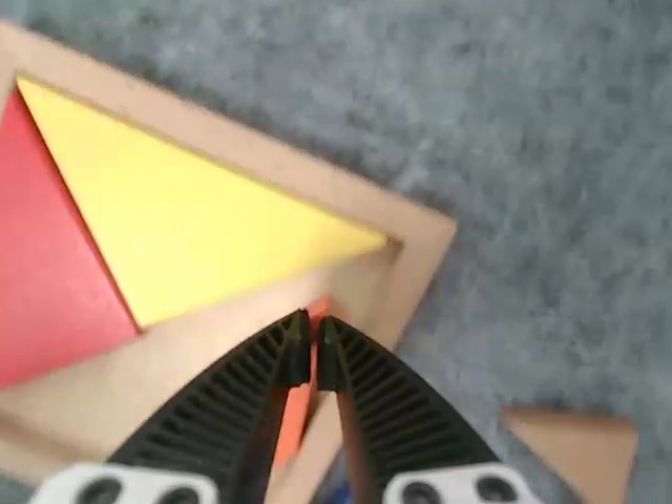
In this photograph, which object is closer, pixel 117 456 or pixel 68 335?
pixel 117 456

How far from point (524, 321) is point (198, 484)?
9.6 centimetres

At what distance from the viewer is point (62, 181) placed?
116mm

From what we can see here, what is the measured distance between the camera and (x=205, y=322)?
0.133 m

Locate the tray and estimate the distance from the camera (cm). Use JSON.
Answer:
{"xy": [420, 263], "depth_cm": 12.0}

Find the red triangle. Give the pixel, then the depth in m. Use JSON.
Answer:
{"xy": [46, 285], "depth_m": 0.122}

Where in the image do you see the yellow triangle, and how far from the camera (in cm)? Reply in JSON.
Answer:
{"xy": [200, 226], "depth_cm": 11.8}

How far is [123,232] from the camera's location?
0.119 meters

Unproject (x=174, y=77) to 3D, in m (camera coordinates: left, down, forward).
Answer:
(0.043, -0.044, 0.120)

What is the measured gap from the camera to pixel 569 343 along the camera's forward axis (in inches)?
5.27

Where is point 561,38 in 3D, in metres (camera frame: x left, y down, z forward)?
(-0.052, -0.052, 0.116)

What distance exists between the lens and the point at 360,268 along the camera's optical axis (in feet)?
0.421

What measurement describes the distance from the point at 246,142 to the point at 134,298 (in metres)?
0.050

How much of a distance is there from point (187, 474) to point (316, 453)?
6.6cm

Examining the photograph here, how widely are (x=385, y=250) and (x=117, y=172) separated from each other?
70 mm

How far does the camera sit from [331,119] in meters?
0.121

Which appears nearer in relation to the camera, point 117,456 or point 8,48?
point 117,456

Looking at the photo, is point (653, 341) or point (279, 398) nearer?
point (279, 398)

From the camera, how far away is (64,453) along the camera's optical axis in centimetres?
14.0

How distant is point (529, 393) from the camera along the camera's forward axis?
0.138 meters
